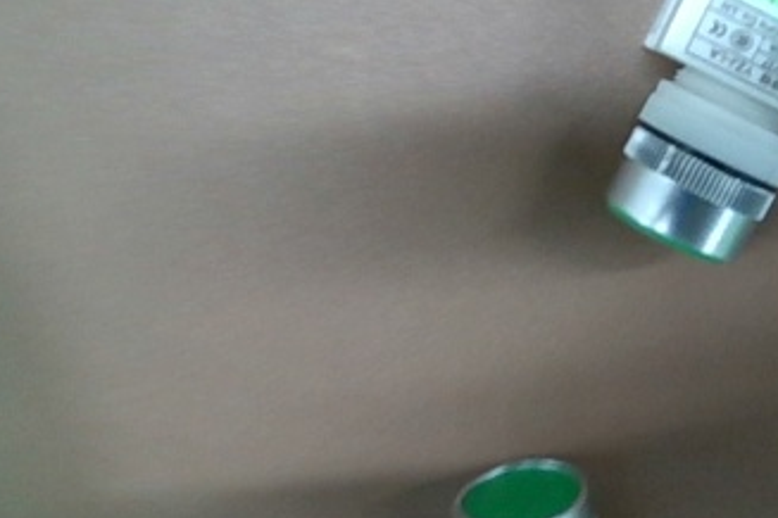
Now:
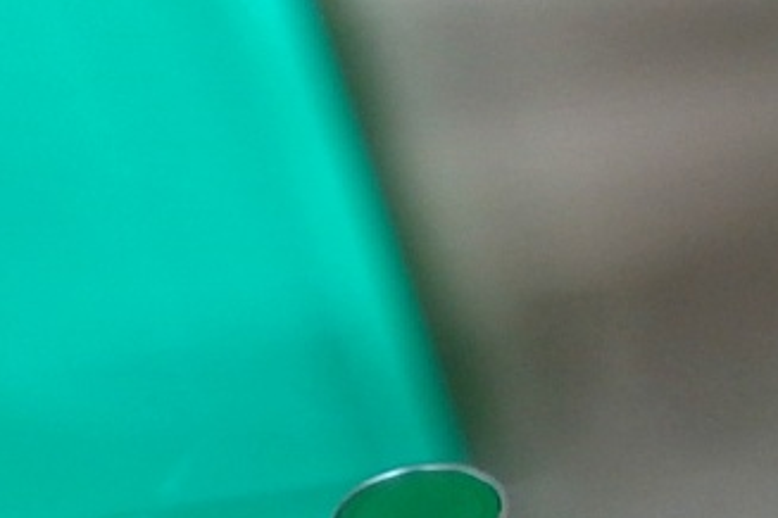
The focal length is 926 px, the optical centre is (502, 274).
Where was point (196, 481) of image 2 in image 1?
out of view
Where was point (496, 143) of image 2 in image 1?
[4, 318]
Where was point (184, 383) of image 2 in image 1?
out of view
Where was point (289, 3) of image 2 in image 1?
out of view
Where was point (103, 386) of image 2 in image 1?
out of view
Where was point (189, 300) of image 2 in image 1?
out of view
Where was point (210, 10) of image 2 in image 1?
out of view
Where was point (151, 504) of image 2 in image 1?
out of view
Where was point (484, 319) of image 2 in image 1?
out of view
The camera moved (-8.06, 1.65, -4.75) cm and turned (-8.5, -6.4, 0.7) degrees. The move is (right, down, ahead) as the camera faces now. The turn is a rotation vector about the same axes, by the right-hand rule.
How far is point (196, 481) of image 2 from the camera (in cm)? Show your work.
In image 1: out of view, so can't triangulate
Estimated depth ≈ 31.4 cm
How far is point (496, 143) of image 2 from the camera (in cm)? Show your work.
In image 1: (4, 318)
Lens distortion: small
Corrected for the turn = (4, 318) rotated by (8.5, 6.4, -0.7) degrees = (129, 187)
Disparity in x = 129 - 496 = -367 px
Pixels from centre = 129 - 502 = -373 px
Depth = (focal length × move right - pixels from centre × move ahead) / disparity = (926 × (-8.06) - (-373) × (-4.75)) / (-367) = (-7463.56 - 1771.75) / (-367) = -9235.31 / (-367) = 25.2 cm
